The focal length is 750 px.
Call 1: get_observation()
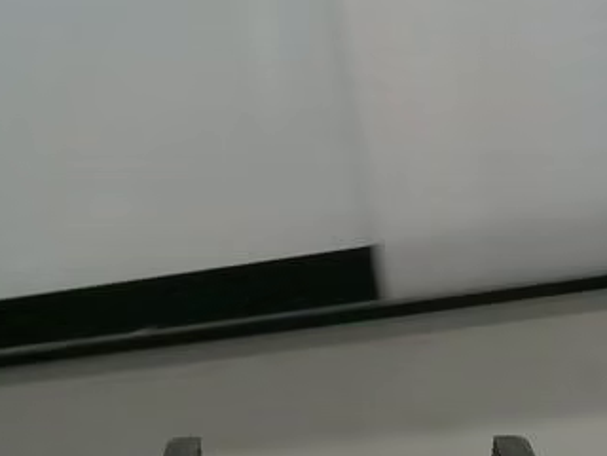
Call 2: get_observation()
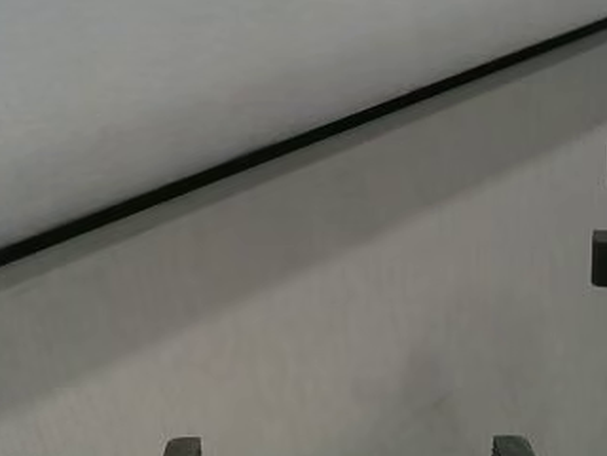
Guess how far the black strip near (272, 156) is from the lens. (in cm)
57.2
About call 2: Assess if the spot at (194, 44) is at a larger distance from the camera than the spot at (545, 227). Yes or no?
No.
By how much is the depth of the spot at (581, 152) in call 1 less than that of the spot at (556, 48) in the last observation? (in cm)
18.5
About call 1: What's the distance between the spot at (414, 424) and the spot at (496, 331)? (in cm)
9.8
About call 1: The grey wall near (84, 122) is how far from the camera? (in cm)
62.0
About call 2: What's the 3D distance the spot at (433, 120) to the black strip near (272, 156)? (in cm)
18.6
